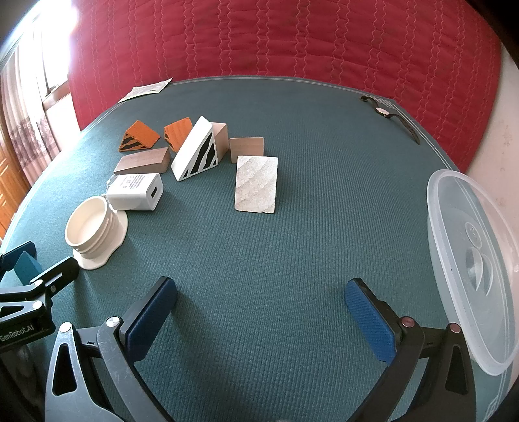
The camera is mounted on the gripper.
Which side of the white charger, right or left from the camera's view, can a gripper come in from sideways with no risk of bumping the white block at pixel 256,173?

left

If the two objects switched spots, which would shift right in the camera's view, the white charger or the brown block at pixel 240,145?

the white charger

